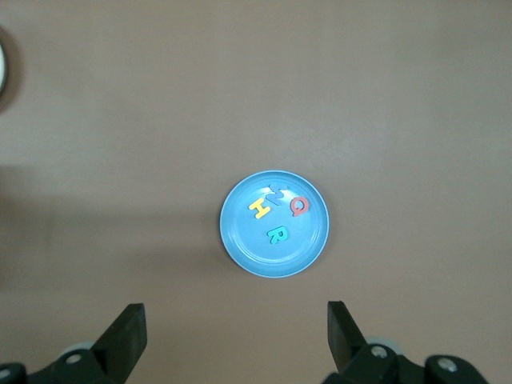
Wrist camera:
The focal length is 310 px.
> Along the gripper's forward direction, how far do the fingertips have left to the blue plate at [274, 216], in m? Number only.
0.415
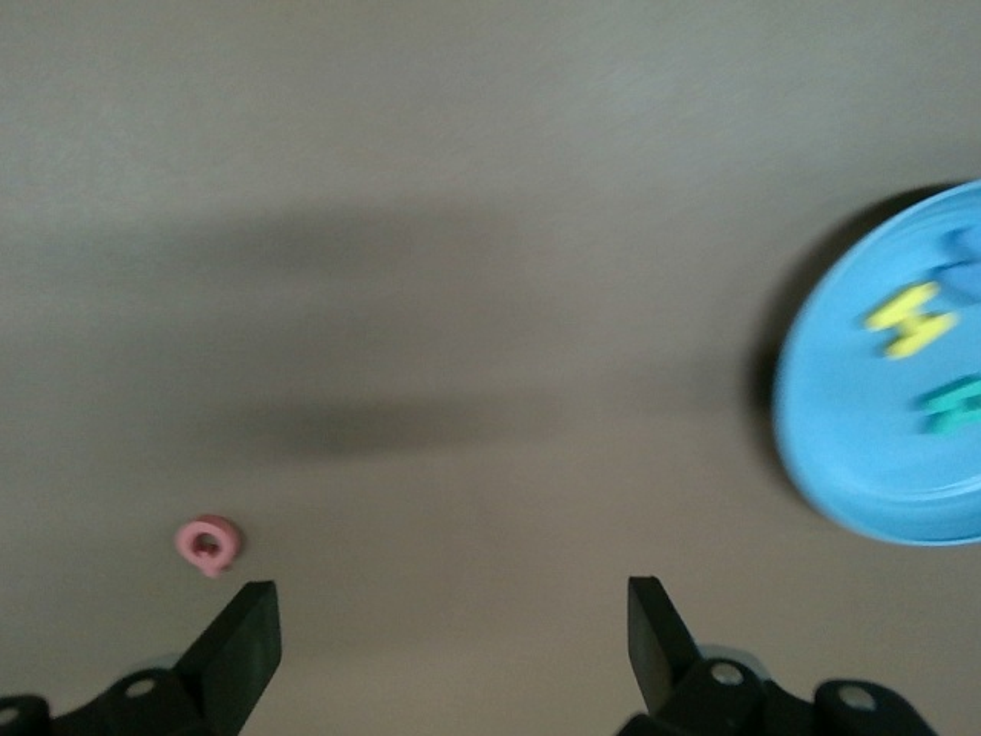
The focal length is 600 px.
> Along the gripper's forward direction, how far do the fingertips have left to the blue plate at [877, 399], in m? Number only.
0.160
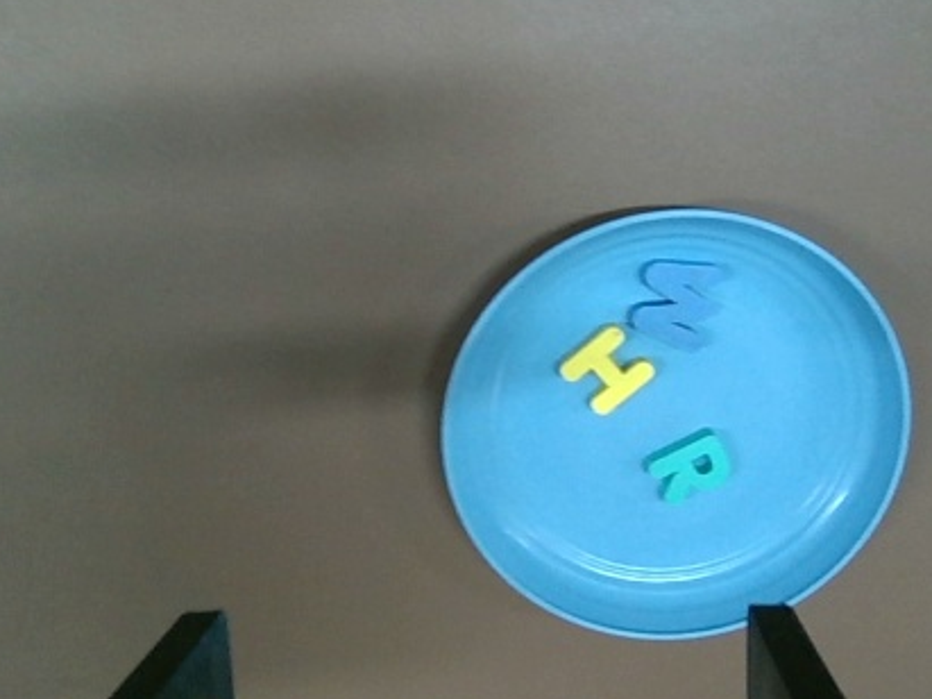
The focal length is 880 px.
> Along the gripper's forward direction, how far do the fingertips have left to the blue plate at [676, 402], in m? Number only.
0.222
